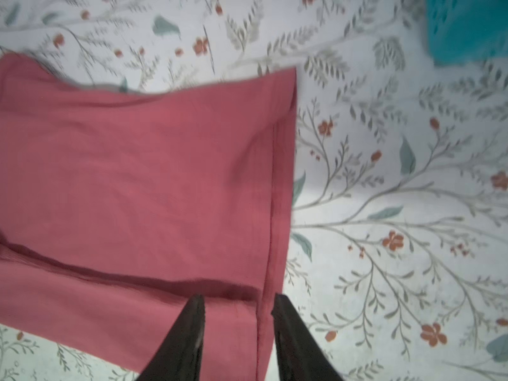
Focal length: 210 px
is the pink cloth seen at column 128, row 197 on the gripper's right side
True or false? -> false
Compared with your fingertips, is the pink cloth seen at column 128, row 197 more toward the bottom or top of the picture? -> top
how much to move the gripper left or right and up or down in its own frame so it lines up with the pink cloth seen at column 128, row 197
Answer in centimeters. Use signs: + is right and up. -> [-11.3, -2.3]
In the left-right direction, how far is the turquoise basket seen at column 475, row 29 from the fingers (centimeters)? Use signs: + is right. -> 14.5
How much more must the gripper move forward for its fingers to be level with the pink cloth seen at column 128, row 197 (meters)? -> 0.132
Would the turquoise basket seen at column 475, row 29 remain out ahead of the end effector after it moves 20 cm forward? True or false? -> false
